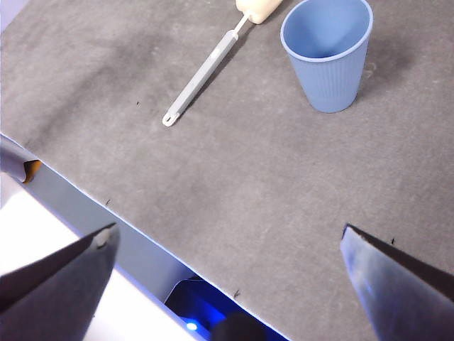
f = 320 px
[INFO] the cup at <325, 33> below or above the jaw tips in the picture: above
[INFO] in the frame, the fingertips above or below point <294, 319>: above
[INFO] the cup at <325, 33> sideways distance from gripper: right: 0.094 m
